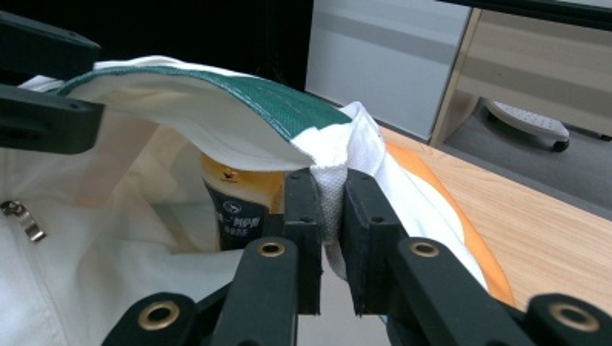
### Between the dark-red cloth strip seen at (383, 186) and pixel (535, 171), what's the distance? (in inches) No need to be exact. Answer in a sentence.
The camera can't see the dark-red cloth strip from here.

